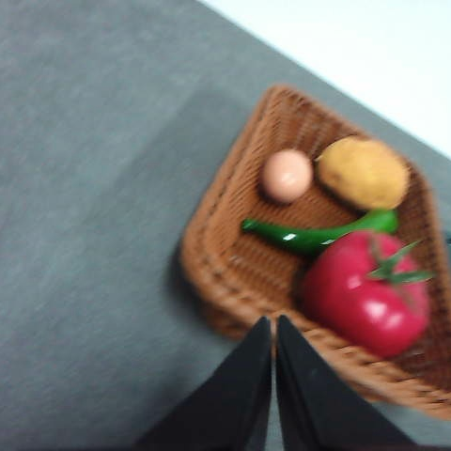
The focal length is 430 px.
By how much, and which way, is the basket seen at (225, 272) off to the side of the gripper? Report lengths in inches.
left: 1.1
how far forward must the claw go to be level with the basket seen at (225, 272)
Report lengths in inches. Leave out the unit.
3.8
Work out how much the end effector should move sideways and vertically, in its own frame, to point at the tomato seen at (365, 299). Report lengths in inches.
right: 2.1, then down: 2.2
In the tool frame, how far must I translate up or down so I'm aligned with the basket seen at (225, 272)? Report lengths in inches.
down: 1.2
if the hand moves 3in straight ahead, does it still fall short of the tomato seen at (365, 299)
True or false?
true
